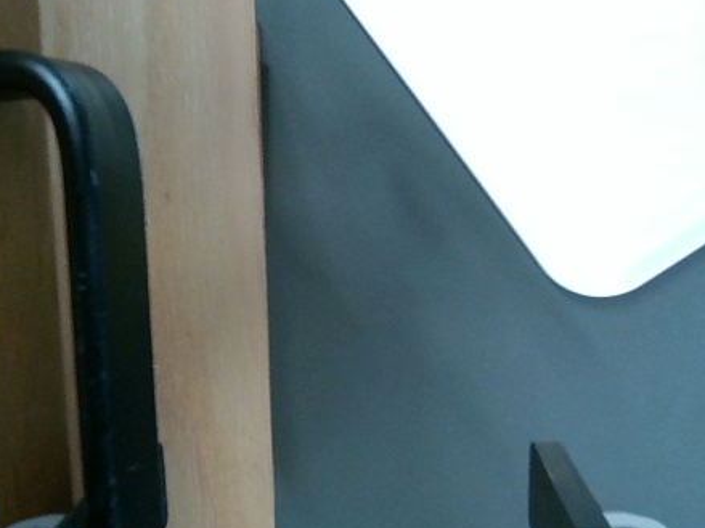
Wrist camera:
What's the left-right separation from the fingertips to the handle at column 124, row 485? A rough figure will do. 3 cm to the left
